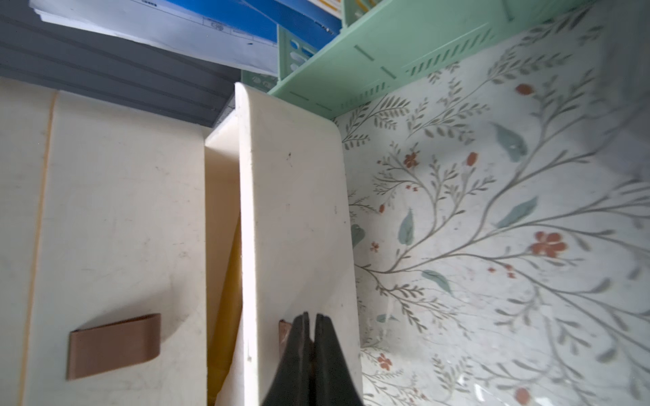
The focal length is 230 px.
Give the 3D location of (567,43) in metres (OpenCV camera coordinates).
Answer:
(0.157, -0.090, 0.141)

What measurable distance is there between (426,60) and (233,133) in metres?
0.161

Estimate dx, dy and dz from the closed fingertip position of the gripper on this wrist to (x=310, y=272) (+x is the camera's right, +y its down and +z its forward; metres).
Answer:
(-0.003, -0.013, 0.030)

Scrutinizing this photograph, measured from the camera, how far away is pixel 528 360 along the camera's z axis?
14.7cm

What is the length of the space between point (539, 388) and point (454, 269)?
0.076 m

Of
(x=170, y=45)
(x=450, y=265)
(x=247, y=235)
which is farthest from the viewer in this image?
(x=170, y=45)

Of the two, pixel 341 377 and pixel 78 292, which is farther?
pixel 78 292

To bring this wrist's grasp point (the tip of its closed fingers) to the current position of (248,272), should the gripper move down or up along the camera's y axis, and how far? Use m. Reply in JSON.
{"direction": "up", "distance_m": 0.020}

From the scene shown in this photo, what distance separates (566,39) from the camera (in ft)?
0.465

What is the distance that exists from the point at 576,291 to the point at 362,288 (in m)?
0.155

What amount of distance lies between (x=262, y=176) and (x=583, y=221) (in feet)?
0.612

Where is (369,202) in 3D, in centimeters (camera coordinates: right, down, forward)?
(5.7, 0.4, 24.1)

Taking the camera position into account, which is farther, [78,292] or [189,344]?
[189,344]

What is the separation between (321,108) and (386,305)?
20.7 centimetres

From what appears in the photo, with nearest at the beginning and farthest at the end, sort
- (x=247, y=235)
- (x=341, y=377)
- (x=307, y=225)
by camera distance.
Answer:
(x=341, y=377) < (x=247, y=235) < (x=307, y=225)

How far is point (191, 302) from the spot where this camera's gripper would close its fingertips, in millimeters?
97

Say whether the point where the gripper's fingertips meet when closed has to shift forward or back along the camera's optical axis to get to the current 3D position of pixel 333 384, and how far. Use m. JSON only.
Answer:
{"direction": "back", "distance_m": 0.034}

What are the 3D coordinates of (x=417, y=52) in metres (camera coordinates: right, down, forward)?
(0.079, -0.105, 0.175)

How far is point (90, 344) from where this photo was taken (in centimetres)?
11.2

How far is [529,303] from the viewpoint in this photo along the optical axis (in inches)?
5.82

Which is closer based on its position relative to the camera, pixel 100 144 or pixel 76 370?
pixel 76 370

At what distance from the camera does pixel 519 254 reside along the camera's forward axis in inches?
6.00

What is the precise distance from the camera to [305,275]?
122mm

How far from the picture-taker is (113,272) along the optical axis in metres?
0.125

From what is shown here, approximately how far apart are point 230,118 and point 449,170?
17.1 centimetres

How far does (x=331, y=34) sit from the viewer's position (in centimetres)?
24.4

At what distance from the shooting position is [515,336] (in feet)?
0.499
